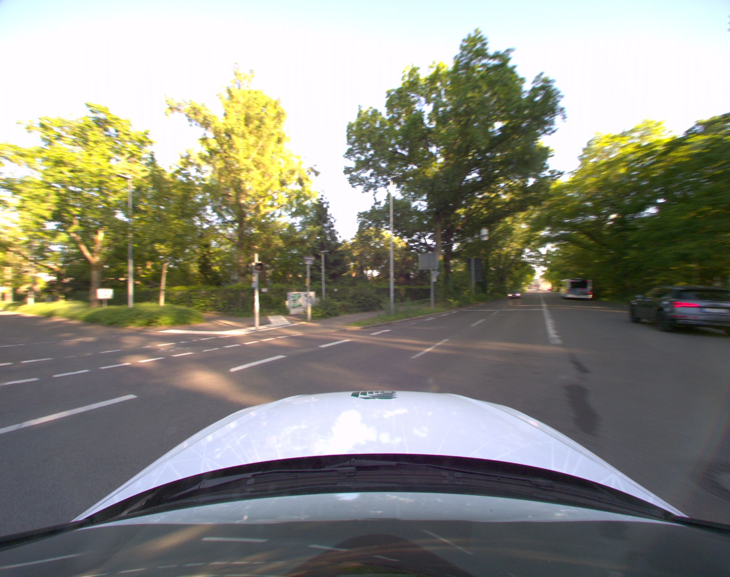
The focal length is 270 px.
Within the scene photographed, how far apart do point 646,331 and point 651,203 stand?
731 inches

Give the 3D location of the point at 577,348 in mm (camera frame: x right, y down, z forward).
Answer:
(5203, 1526, 6864)

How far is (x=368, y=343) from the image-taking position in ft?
28.5

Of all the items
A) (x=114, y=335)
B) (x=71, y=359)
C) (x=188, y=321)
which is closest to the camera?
(x=71, y=359)

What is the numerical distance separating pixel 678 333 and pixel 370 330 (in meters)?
10.8

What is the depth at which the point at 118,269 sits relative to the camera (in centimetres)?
3440

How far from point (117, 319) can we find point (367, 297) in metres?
14.1

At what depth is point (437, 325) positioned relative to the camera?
42.7 feet

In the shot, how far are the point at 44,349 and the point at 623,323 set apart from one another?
2126cm

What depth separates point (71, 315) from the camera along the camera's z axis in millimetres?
19024

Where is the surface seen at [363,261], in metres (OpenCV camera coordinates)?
(-1.05, -3.80, 41.76)

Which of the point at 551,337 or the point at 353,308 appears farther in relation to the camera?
the point at 353,308

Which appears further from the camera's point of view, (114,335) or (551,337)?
(114,335)

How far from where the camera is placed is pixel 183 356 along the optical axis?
7.25m

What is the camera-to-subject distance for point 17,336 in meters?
11.1

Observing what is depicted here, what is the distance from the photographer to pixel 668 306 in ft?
29.9

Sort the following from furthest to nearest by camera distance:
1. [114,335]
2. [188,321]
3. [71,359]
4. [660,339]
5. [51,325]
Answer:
[51,325]
[188,321]
[114,335]
[660,339]
[71,359]

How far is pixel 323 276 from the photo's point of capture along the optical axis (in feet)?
70.6

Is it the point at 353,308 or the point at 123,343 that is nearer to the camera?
the point at 123,343

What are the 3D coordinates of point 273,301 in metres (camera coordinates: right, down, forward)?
(-6.35, 0.92, 17.90)

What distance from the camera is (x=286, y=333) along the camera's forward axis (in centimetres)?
1182

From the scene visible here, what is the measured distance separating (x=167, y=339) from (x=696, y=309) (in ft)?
59.2

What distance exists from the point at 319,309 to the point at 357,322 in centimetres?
302
